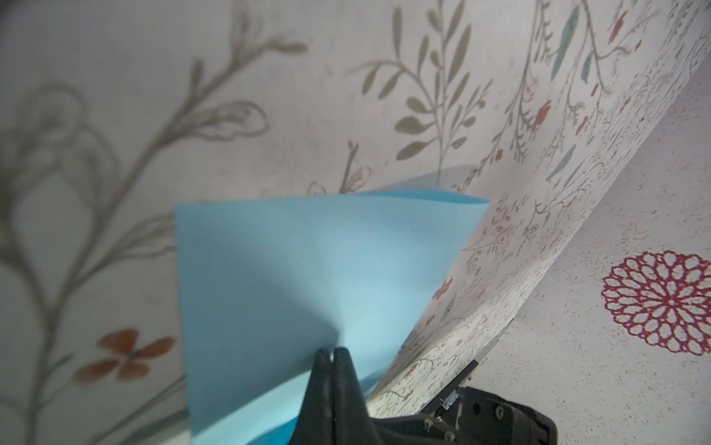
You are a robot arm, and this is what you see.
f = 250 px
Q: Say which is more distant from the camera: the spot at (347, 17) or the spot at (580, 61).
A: spot at (580, 61)
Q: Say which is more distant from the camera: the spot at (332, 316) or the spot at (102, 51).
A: spot at (332, 316)
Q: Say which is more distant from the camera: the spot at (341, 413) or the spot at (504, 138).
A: spot at (504, 138)
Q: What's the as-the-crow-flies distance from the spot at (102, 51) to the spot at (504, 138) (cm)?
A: 11.9
